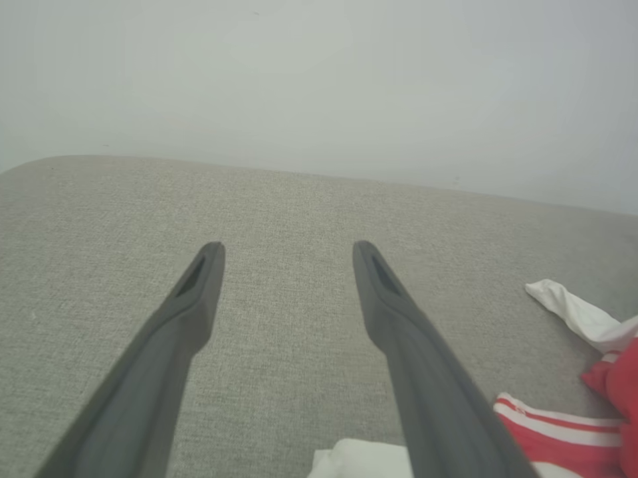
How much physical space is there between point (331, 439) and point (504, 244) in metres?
0.253

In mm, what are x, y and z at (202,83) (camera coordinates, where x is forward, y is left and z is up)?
(485, 182, 243)

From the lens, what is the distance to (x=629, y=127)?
1.748ft

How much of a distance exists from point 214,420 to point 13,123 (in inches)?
26.39

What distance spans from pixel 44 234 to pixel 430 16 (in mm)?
524

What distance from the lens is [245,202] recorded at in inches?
13.10

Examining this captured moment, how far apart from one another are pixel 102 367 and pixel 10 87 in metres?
0.591

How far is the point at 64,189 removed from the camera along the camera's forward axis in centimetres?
31.7

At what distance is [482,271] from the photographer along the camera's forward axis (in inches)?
11.21

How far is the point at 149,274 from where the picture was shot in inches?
9.23

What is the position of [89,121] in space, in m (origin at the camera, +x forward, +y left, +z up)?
(0.517, 0.393, 0.202)

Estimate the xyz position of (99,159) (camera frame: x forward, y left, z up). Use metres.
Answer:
(0.398, 0.286, 0.103)

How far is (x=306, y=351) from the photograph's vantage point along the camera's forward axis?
0.666 ft

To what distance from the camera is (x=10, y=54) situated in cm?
44.9

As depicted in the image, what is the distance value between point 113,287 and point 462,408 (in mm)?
236

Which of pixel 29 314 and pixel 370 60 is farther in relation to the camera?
pixel 370 60

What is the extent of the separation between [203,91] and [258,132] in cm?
10.5

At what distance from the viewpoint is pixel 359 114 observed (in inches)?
20.38

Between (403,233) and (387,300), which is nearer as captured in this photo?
(387,300)

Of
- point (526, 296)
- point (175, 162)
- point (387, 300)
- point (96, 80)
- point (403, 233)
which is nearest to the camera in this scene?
point (387, 300)

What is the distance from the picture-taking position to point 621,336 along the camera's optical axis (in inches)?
8.03

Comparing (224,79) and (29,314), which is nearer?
(29,314)

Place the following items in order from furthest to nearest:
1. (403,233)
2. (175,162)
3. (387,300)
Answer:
(175,162) → (403,233) → (387,300)
